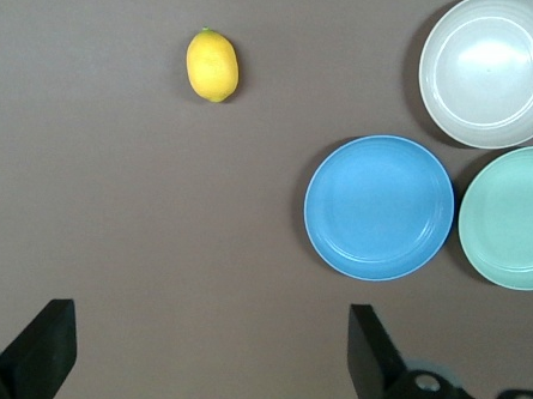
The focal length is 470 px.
wrist-cam TCP alignment to the lemon at (212, 65) (cm): 2.5 left; 13.0 up
the lemon at (212, 65) forward offset from the jaw tips along the gripper's axis (cm): 40.0
